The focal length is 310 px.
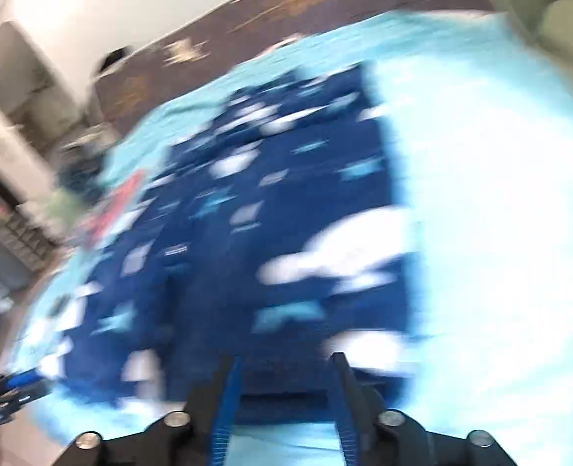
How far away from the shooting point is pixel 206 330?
198mm

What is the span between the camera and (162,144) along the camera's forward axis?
108.4cm

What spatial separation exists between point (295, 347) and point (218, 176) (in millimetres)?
255

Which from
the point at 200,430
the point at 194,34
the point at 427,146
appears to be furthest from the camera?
the point at 194,34

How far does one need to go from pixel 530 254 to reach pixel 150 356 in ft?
0.972

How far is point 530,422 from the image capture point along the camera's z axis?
0.094m

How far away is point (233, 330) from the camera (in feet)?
0.614

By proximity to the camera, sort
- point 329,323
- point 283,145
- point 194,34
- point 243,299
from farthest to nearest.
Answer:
point 194,34 > point 283,145 > point 243,299 > point 329,323

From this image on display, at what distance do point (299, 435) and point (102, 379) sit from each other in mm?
193

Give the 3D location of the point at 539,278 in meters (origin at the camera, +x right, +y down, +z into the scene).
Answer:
(0.169, 0.022, 0.151)

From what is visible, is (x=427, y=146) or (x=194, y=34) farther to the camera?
(x=194, y=34)

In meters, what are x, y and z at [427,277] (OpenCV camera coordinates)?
(0.090, 0.026, 0.178)

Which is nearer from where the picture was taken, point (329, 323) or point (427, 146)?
point (329, 323)

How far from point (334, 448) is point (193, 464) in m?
0.111

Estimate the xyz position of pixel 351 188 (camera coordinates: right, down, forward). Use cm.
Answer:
(5.0, -3.5, 23.2)

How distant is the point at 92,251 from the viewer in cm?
70.2

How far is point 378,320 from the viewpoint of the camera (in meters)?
0.142

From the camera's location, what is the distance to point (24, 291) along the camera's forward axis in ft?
9.673

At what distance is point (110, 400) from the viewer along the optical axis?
0.712ft

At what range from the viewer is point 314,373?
14.5 cm

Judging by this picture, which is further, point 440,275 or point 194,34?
point 194,34

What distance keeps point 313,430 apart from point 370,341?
0.062 m

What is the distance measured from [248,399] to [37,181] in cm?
339.2
